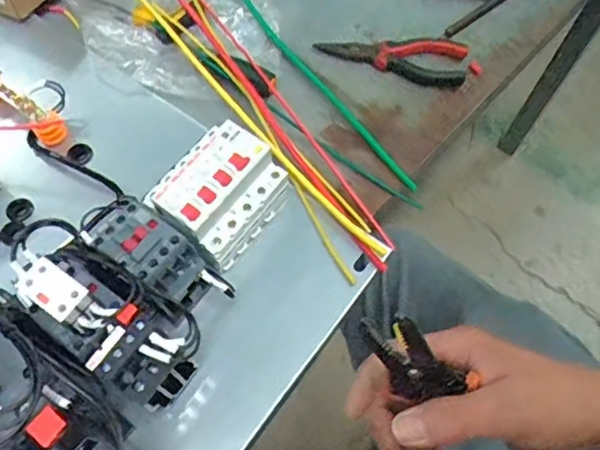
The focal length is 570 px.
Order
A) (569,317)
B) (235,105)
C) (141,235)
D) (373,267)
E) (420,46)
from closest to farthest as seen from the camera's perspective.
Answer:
(141,235)
(373,267)
(235,105)
(420,46)
(569,317)

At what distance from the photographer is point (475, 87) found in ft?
1.887

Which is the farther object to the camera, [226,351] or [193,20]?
[193,20]

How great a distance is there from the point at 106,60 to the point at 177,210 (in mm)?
224

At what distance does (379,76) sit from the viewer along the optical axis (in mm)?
568

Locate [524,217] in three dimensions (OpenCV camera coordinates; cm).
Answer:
(48.0, -1.7, 122.1)

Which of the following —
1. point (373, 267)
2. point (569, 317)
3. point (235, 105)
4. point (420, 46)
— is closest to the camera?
point (373, 267)

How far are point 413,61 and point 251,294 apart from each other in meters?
0.288

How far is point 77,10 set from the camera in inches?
23.58

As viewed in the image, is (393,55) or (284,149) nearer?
(284,149)

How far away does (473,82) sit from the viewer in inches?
22.56

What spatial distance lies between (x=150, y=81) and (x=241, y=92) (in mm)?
90

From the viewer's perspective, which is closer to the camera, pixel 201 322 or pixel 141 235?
pixel 141 235

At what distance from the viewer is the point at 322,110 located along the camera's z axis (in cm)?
55.1

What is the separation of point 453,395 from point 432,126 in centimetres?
30.0

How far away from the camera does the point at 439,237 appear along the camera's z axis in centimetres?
120.6

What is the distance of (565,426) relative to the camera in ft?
1.040

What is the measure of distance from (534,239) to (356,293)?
33.77 inches

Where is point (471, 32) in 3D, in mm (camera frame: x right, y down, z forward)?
(176, -197, 586)

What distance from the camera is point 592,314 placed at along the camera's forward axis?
1.178 m

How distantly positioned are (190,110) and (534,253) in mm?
887

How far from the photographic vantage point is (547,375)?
1.068 ft

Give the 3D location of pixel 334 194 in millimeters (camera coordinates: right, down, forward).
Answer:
(31, -27, 510)
